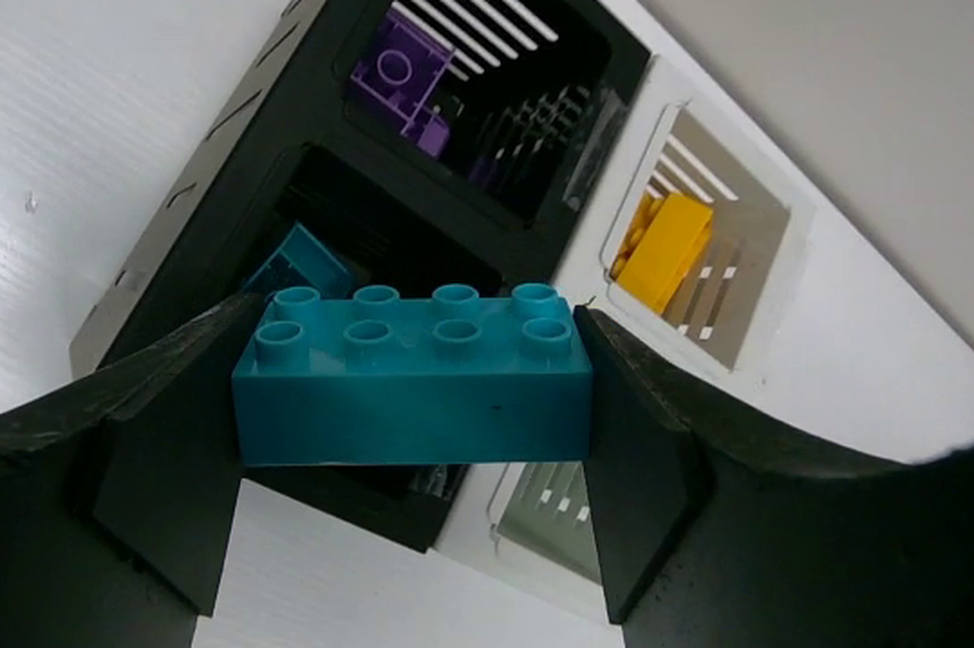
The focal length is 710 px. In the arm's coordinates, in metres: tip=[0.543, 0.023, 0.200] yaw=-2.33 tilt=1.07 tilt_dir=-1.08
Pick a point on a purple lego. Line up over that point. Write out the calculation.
Purple lego: pixel (403, 91)
Going straight down, the gripper lands at: (415, 318)
Error right in the picture ≈ 0.044 m
Error up in the picture ≈ 0.082 m
Picture right, in the arm's axes = (cos(yaw), sin(yaw)) = (cos(-2.33), sin(-2.33)) = (-0.688, -0.725)
Picture up, in the arm's axes = (-sin(yaw), cos(yaw)) = (0.725, -0.688)
Move = error right × picture right + error up × picture up = 0.044 × (-0.688, -0.725) + 0.082 × (0.725, -0.688) = (0.029, -0.088) m
New position = tip + move = (0.543, 0.023) + (0.029, -0.088) = (0.572, -0.065) m
Length of the move = √(0.029² + (-0.088)²) = 0.093 m
Lined up before the move (within 0.02 m)? 0.093 ≥ 0.02, so no
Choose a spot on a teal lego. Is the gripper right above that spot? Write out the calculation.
Teal lego: pixel (412, 387)
Going straight down, the gripper lands at: (415, 318)
Error right in the picture ≈ -0.012 m
Error up in the picture ≈ -0.012 m
Picture right, in the arm's axes = (cos(yaw), sin(yaw)) = (cos(-2.33), sin(-2.33)) = (-0.688, -0.725)
Picture up, in the arm's axes = (-sin(yaw), cos(yaw)) = (0.725, -0.688)
Move = error right × picture right + error up × picture up = -0.012 × (-0.688, -0.725) + (-0.012) × (0.725, -0.688) = (0.000, 0.017) m
New position = tip + move = (0.543, 0.023) + (0.000, 0.017) = (0.543, 0.040) m
Length of the move = √(0.000² + 0.017²) = 0.017 m
Lined up (within 0.02 m)? 0.017 < 0.02, so yes
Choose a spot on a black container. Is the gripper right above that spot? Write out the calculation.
Black container: pixel (228, 213)
Going straight down, the gripper lands at: (415, 318)
Error right in the picture ≈ -0.028 m
Error up in the picture ≈ 0.025 m
Picture right, in the arm's axes = (cos(yaw), sin(yaw)) = (cos(-2.33), sin(-2.33)) = (-0.688, -0.725)
Picture up, in the arm's axes = (-sin(yaw), cos(yaw)) = (0.725, -0.688)
Move = error right × picture right + error up × picture up = -0.028 × (-0.688, -0.725) + 0.025 × (0.725, -0.688) = (0.037, 0.003) m
New position = tip + move = (0.543, 0.023) + (0.037, 0.003) = (0.580, 0.026) m
Length of the move = √(0.037² + 0.003²) = 0.037 m
Lined up (within 0.02 m)? 0.037 ≥ 0.02, so no
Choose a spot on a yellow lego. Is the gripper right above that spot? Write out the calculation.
Yellow lego: pixel (665, 248)
Going straight down, the gripper lands at: (415, 318)
Error right in the picture ≈ 0.157 m
Error up in the picture ≈ 0.028 m
Picture right, in the arm's axes = (cos(yaw), sin(yaw)) = (cos(-2.33), sin(-2.33)) = (-0.688, -0.725)
Picture up, in the arm's axes = (-sin(yaw), cos(yaw)) = (0.725, -0.688)
Move = error right × picture right + error up × picture up = 0.157 × (-0.688, -0.725) + 0.028 × (0.725, -0.688) = (-0.088, -0.133) m
New position = tip + move = (0.543, 0.023) + (-0.088, -0.133) = (0.455, -0.110) m
Length of the move = √((-0.088)² + (-0.133)²) = 0.159 m
Lined up (within 0.02 m)? 0.159 ≥ 0.02, so no
